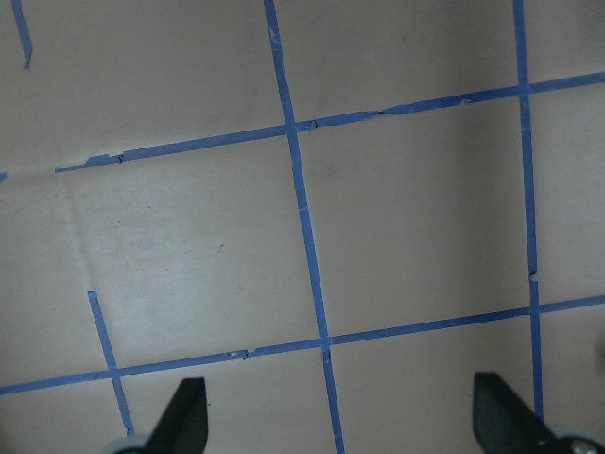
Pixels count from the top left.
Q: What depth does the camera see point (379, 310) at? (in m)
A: 0.499m
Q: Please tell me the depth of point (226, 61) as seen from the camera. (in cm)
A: 43.5cm
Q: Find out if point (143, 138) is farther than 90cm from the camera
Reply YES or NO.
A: NO
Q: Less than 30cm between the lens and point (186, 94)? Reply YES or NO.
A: NO
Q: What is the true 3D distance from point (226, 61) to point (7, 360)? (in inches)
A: 16.7in
